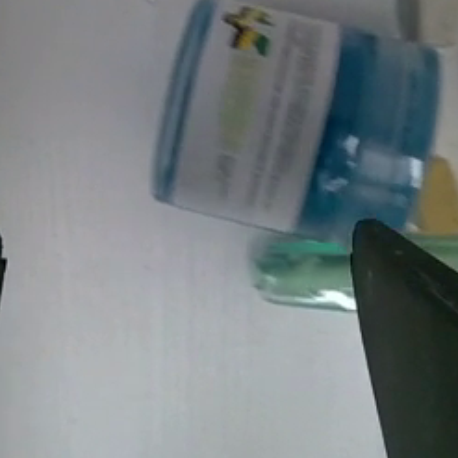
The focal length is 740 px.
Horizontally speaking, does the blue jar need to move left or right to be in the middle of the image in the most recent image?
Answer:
left
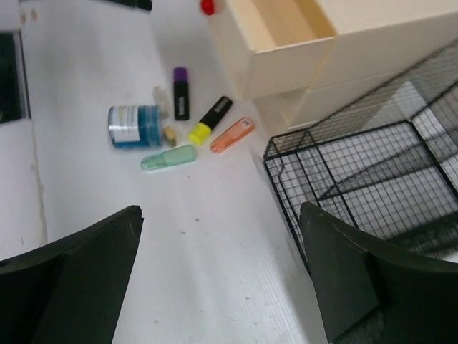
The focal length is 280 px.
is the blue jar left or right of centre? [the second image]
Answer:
left
